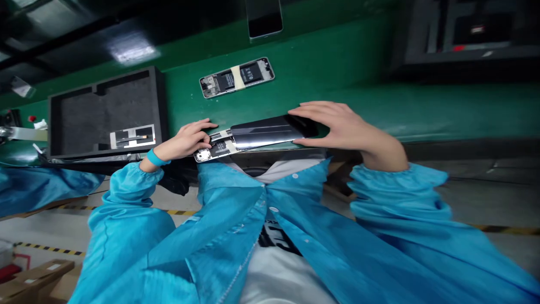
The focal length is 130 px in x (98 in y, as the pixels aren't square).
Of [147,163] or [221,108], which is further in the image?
[221,108]

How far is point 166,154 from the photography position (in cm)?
21.5

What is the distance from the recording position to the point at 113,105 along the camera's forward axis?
0.818 feet

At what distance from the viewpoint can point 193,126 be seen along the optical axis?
0.260 metres

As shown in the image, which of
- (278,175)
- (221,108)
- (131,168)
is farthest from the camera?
(278,175)

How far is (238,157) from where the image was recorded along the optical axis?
100.4 cm

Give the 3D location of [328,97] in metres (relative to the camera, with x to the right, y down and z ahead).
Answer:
(0.110, -0.151, 0.351)

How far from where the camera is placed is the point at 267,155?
104.3 cm

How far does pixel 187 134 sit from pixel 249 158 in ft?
2.593

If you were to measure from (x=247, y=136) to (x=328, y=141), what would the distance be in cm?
111.0

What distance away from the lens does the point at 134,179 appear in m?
0.190

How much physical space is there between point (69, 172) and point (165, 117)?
2.644 feet

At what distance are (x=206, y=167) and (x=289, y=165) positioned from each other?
12.62 inches

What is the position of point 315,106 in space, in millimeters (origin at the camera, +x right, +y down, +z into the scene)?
(78, -115, 312)

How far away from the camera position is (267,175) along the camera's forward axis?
556 mm

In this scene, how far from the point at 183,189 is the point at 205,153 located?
328mm

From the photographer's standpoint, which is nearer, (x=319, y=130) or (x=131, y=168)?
(x=131, y=168)

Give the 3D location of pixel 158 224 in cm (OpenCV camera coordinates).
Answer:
(-19.7, 18.5, 20.0)

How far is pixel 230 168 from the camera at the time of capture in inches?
19.79

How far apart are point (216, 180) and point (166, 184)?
188 millimetres

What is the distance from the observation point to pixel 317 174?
57.4 cm

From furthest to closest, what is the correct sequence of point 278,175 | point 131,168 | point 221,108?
1. point 278,175
2. point 221,108
3. point 131,168
